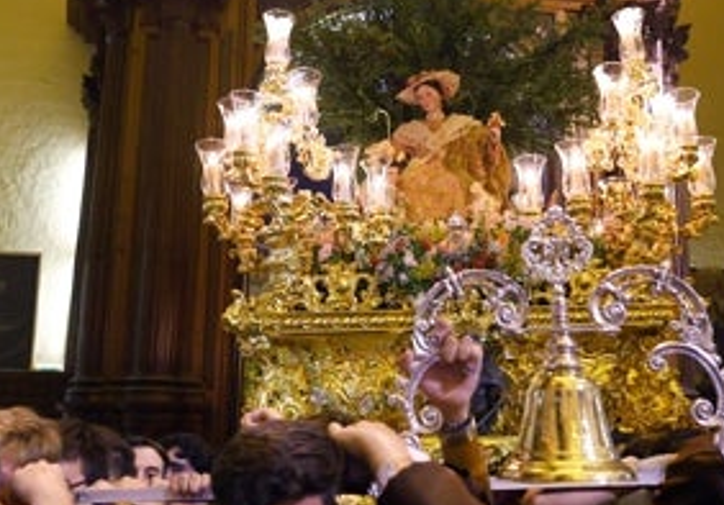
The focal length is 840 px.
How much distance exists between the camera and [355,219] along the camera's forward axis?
3537 mm

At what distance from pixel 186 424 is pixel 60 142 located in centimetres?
442

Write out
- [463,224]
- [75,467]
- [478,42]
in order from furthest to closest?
[478,42] → [463,224] → [75,467]

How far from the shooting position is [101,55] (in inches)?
275

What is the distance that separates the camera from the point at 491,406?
3449 millimetres

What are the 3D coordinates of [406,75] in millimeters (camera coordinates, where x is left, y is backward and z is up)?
(-247, -4653, 965)

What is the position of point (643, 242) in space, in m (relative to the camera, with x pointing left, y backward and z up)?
(-1.28, -3.82, 0.04)

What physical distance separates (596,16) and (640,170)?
5.49 feet

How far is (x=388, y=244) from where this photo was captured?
3549 mm

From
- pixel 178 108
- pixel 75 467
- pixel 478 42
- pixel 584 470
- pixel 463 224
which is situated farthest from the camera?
pixel 178 108

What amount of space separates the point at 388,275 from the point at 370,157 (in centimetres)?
78

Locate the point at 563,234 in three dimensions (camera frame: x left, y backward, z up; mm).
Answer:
(-510, -2121, 42)

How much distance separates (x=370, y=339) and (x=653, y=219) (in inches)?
52.0

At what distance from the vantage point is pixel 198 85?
5.61 m

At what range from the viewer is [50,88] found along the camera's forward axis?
27.9 feet

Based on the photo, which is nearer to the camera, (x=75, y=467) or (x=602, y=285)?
(x=602, y=285)

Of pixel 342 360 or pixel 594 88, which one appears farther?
pixel 594 88

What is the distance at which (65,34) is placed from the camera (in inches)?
340

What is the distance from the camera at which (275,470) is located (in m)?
1.32

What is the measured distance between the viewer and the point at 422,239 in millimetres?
3546

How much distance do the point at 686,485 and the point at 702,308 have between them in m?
0.44

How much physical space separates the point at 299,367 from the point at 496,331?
911mm

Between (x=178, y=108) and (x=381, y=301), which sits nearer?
(x=381, y=301)
